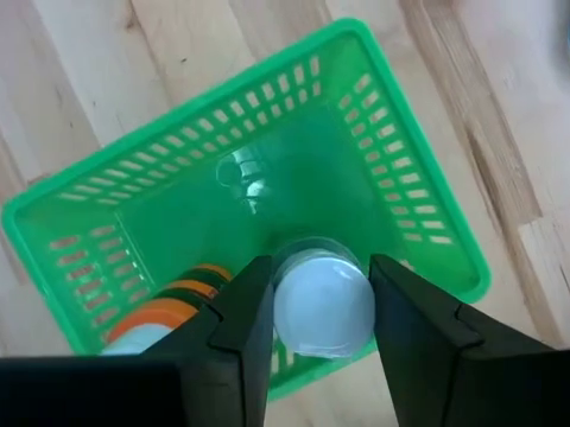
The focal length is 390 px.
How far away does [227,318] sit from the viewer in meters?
0.070

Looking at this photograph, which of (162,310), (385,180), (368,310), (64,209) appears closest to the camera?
(368,310)

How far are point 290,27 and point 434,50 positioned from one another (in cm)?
7.2

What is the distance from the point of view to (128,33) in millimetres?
195

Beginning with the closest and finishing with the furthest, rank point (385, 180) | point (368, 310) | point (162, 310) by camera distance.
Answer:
point (368, 310)
point (162, 310)
point (385, 180)

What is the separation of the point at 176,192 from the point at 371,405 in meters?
0.150

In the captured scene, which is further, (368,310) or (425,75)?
(425,75)

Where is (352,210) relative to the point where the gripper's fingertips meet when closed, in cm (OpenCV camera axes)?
(2.2, -2.0, 8.6)

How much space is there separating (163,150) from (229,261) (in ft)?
0.226

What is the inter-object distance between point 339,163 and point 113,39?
13.0cm

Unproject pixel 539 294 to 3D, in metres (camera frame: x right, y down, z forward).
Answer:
(0.131, 0.042, 0.195)

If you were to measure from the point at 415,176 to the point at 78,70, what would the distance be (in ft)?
0.565

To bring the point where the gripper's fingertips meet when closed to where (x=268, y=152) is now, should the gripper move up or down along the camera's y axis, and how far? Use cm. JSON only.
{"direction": "up", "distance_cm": 4.9}

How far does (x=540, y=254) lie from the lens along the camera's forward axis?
0.194 m

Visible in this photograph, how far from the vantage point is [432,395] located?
0.067 meters

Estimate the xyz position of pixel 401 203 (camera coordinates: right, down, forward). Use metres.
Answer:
(0.053, -0.005, 0.175)

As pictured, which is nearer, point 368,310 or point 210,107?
point 368,310

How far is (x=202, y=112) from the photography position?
142mm

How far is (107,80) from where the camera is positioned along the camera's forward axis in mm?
197

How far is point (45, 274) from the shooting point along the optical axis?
0.480 feet

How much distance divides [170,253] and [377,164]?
0.370ft

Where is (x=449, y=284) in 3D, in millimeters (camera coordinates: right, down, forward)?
(64, 27, 149)

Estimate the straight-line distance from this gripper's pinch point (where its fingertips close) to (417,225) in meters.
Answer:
0.077

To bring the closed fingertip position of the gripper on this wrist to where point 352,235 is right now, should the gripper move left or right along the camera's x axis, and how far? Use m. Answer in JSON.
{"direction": "right", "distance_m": 0.022}

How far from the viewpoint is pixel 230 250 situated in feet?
0.654

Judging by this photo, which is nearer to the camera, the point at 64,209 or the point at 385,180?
the point at 64,209

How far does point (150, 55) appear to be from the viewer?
19.5cm
